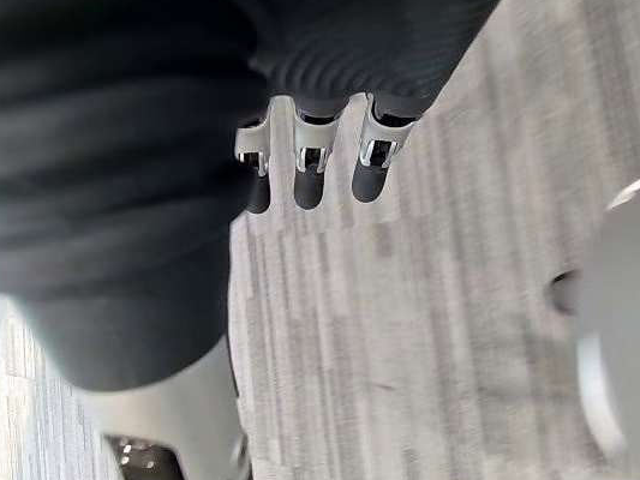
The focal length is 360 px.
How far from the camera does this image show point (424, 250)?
2.100 feet

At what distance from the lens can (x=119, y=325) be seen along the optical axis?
5.1cm

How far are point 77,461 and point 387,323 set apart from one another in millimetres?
1236

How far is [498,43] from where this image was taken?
1.909 feet

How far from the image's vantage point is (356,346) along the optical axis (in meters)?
0.706

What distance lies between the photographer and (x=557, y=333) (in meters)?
0.551

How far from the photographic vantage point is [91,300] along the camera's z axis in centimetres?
4.8

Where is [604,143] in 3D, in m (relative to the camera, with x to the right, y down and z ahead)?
(0.382, -0.131, 0.526)

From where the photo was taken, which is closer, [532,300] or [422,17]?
[422,17]

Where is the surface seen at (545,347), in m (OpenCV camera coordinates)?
(0.324, 0.155, 0.559)

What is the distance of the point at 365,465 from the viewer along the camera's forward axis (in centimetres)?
69.5

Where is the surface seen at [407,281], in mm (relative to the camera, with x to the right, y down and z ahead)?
(153, 73, 656)

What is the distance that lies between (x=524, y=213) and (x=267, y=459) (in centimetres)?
71.2

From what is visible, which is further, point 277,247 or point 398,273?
point 277,247

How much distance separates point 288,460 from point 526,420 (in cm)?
47.2

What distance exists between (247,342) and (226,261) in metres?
0.811

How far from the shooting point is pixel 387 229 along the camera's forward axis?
0.672 meters

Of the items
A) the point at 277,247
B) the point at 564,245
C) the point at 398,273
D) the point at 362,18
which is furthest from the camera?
the point at 277,247

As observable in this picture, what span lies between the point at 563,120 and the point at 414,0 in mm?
593

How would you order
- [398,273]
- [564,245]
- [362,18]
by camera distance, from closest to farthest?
[362,18] → [564,245] → [398,273]

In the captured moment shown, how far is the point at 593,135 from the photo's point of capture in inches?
20.91

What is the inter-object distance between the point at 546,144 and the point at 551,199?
0.080 m

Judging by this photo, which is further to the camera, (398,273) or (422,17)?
(398,273)
